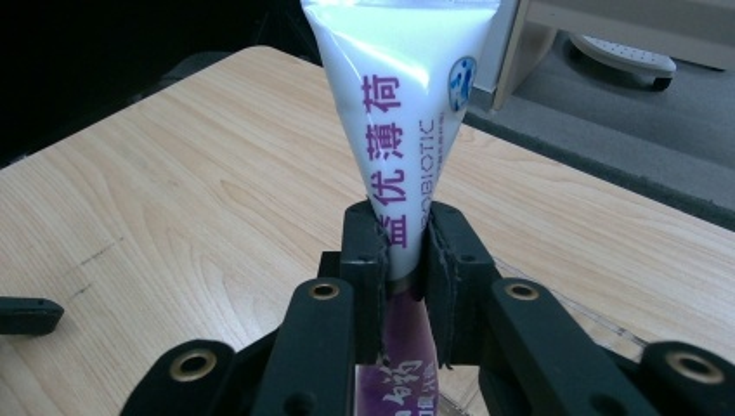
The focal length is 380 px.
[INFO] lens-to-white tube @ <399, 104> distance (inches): 3.0
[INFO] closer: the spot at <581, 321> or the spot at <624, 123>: spot at <581, 321>
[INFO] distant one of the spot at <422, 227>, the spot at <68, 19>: spot at <68, 19>
